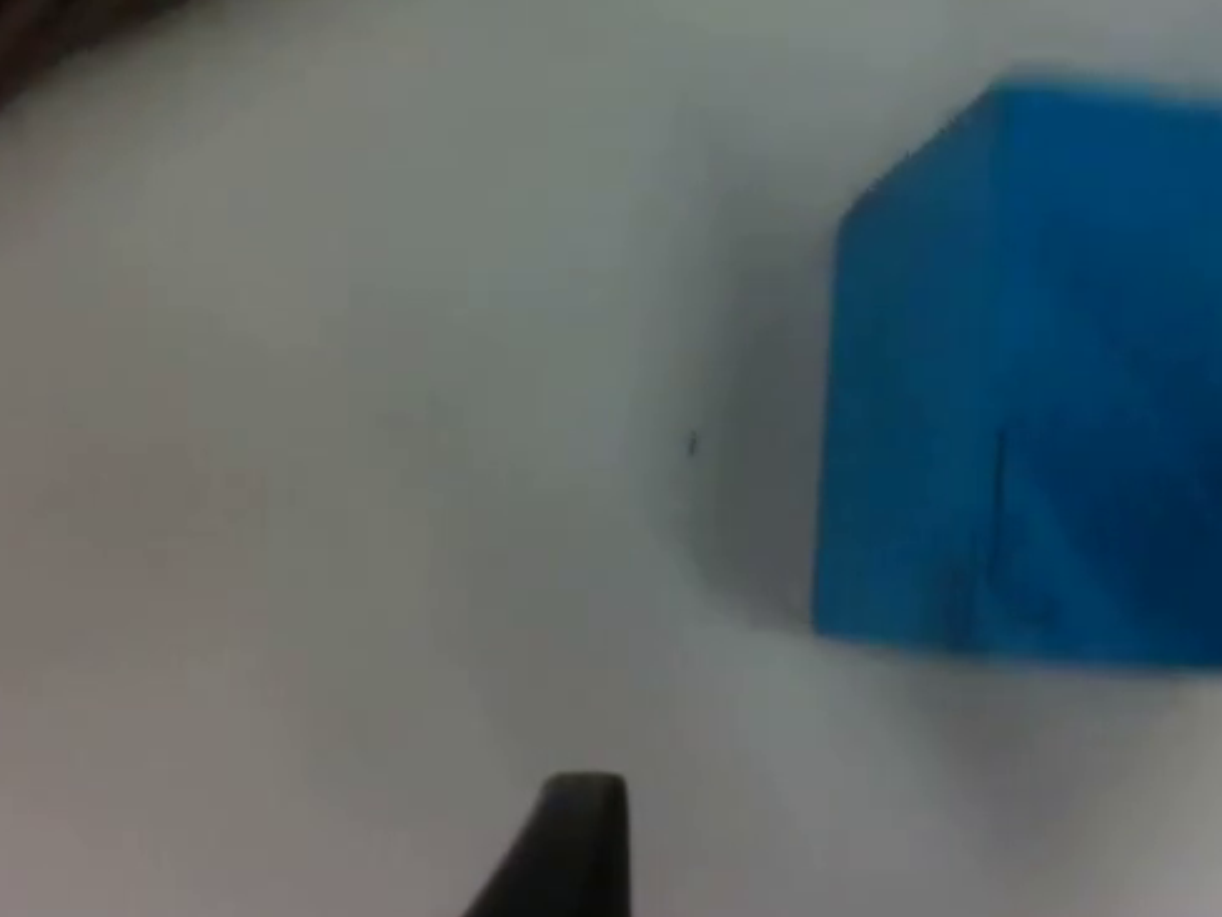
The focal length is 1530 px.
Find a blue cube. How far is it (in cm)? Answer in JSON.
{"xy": [1150, 427], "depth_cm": 13.6}
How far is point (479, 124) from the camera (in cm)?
17.7
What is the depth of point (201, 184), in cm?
17.1
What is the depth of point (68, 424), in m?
0.167
